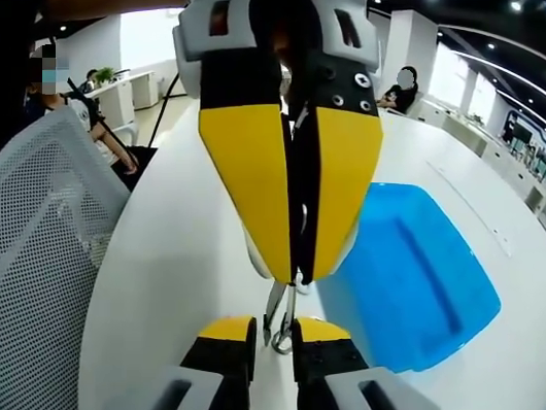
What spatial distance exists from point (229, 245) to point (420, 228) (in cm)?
20.9

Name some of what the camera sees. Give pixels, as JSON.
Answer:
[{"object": "tweezers", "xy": [277, 316]}]

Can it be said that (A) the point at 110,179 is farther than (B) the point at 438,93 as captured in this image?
No

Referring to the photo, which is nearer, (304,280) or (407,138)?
(304,280)

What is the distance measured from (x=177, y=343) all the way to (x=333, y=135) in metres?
0.158

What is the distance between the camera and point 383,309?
0.491 ft

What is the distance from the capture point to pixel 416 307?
149 mm

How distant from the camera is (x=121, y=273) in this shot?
0.517ft

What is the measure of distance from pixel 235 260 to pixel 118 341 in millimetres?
125

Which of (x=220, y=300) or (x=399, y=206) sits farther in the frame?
(x=399, y=206)

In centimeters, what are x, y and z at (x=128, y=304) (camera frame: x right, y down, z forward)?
(-12.0, 7.9, 13.7)

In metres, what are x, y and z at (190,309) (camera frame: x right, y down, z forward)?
(-0.064, 0.079, 0.144)

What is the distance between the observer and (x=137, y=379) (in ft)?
0.301

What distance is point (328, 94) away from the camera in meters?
0.054

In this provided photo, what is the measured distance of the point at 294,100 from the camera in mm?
73

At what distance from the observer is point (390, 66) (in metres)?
3.145

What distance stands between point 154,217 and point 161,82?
4.718 m

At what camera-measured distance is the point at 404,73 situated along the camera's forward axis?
1804 mm
